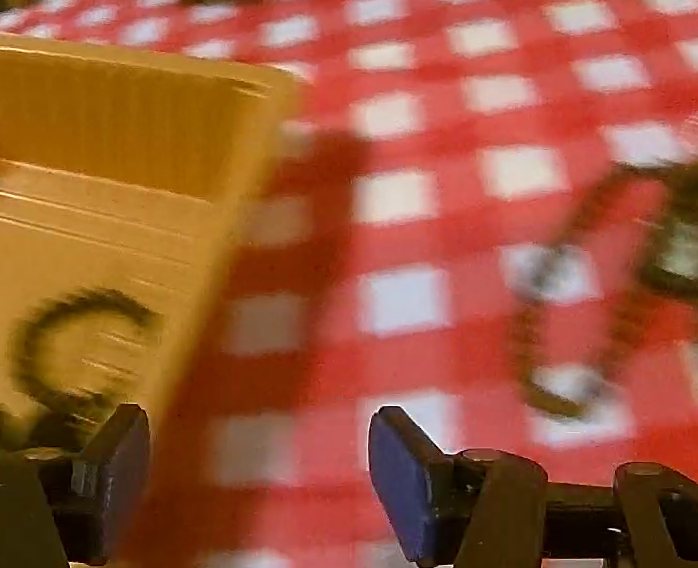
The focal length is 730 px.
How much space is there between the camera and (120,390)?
0.279m

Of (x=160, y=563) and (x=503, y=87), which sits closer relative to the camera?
(x=160, y=563)

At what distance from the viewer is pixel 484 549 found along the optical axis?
0.244 ft

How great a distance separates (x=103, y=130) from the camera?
337mm

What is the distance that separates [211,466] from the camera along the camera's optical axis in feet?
0.822

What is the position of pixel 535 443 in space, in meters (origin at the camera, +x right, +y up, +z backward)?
(0.058, -0.050, -0.225)

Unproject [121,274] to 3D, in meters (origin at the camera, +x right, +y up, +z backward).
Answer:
(-0.100, 0.004, -0.320)

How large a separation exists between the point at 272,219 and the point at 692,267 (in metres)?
0.175

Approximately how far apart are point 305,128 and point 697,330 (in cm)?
21.0

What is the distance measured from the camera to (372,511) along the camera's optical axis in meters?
0.225

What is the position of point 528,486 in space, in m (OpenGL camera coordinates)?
(0.022, -0.025, -0.088)

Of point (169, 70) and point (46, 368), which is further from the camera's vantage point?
point (169, 70)

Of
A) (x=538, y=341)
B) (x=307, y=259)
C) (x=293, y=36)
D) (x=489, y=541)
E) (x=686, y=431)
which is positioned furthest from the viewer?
(x=293, y=36)

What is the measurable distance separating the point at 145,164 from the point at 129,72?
0.047 m

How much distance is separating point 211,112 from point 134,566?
0.192 m

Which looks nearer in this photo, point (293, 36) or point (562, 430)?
point (562, 430)

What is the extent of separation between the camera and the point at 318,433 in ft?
0.815

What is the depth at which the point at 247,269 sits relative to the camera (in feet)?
1.011

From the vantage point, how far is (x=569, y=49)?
0.345 meters

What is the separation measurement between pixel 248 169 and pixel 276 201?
5.6 cm

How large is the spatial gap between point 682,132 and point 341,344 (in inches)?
6.61

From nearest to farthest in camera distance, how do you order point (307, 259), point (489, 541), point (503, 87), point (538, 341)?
1. point (489, 541)
2. point (538, 341)
3. point (307, 259)
4. point (503, 87)

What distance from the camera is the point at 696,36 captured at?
0.325 metres
